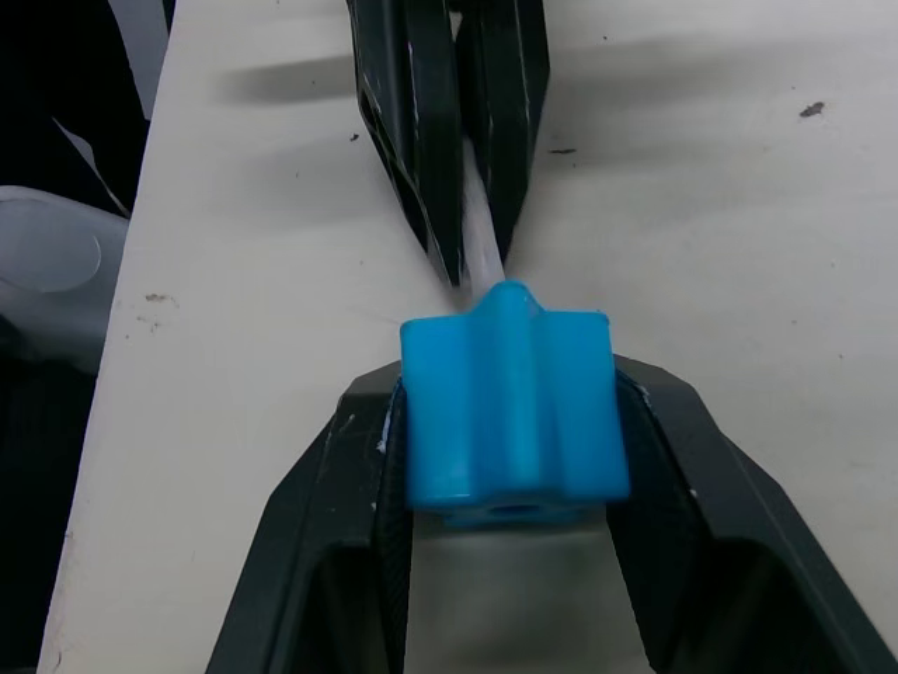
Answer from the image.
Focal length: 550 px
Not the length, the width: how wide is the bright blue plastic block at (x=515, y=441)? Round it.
0.03 metres, roughly.

